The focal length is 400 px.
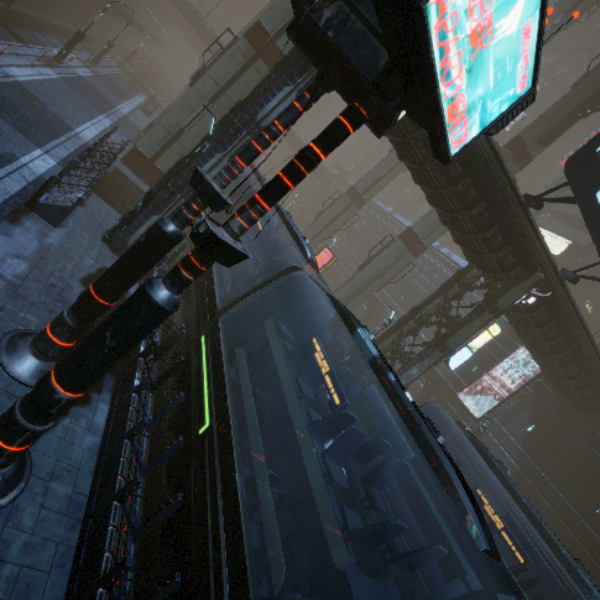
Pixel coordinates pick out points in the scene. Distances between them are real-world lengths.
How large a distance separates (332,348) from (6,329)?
2218 centimetres

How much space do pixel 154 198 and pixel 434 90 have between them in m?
10.9

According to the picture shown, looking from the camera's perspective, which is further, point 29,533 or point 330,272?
point 330,272

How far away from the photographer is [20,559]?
18.4ft

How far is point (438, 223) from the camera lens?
27596 mm

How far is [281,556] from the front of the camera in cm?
589

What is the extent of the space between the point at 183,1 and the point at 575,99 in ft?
170

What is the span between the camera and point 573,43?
7046cm

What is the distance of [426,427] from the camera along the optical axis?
664 cm

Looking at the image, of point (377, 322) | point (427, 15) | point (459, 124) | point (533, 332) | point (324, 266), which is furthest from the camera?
point (377, 322)

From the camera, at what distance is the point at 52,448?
700cm

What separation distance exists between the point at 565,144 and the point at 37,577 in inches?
3444

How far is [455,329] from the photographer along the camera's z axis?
756 inches

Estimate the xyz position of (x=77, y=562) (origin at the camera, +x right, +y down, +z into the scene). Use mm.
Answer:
(-3275, 3816, 6056)

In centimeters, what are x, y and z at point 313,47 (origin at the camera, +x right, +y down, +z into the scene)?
(24, -454, 678)

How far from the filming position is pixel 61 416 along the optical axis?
24.8 feet

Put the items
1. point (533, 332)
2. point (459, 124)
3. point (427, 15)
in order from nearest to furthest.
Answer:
point (427, 15)
point (459, 124)
point (533, 332)

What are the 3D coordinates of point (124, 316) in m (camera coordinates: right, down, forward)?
(-2.26, 0.19, 5.06)

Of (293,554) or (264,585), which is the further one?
(293,554)

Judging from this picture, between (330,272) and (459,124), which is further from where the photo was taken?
(330,272)

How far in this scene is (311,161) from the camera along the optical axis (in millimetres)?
4661

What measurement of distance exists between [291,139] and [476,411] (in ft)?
170

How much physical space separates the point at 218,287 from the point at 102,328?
25.2 feet
